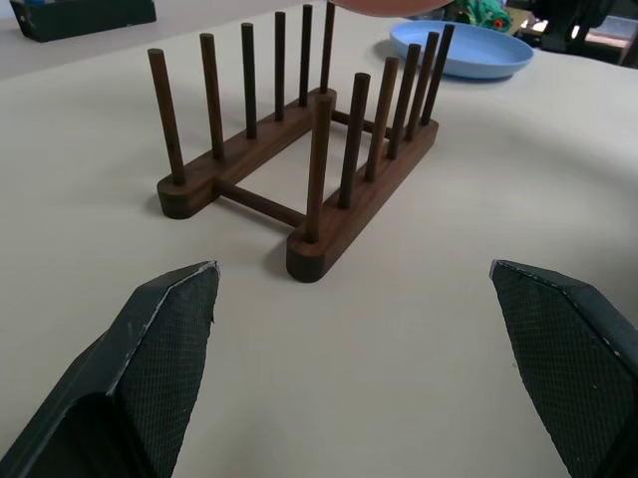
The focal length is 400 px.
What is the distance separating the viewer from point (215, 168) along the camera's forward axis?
0.263m

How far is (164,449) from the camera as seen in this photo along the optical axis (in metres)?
0.068

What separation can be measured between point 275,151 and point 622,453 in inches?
11.20

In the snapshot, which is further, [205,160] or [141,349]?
[205,160]

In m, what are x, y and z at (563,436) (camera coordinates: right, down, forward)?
(0.046, 0.037, 0.073)

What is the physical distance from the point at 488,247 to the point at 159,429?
0.227 m

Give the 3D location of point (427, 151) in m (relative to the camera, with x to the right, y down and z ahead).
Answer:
(0.092, -0.076, 0.337)

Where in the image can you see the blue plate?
(462, 50)

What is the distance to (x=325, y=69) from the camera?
0.350 metres

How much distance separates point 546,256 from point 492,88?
0.304 metres

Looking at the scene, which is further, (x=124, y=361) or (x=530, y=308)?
(x=530, y=308)

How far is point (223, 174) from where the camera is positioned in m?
0.264

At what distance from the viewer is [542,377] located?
0.263 ft

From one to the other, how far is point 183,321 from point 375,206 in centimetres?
19.4

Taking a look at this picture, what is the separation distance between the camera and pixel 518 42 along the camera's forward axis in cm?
55.5

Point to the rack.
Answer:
(300,170)

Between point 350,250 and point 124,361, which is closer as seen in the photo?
point 124,361

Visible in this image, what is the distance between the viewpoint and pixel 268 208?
24.2cm

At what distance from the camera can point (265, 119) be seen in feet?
1.076
